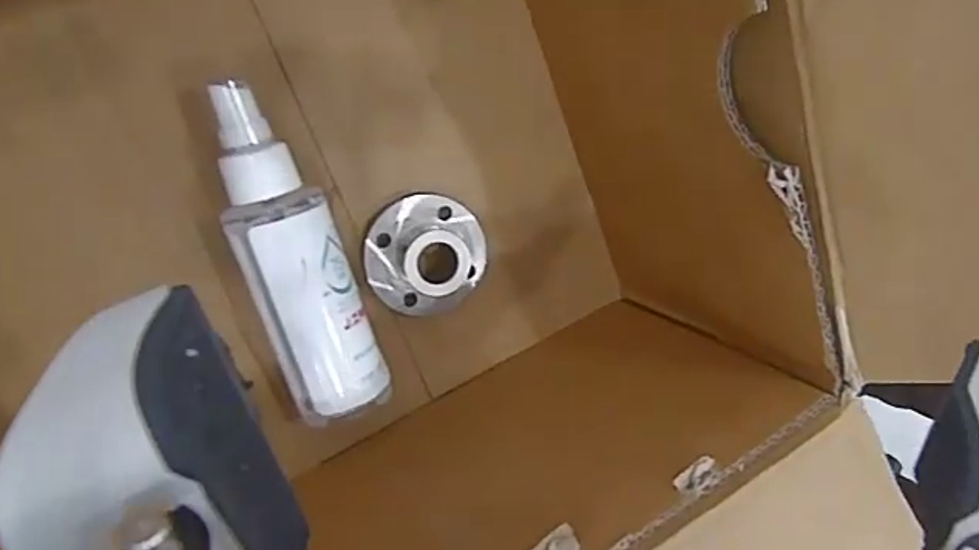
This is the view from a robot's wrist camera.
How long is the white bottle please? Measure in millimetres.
Best guess, 119 mm.

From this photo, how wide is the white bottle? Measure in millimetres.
Maybe 34 mm.

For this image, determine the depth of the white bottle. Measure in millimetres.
About 243 mm.

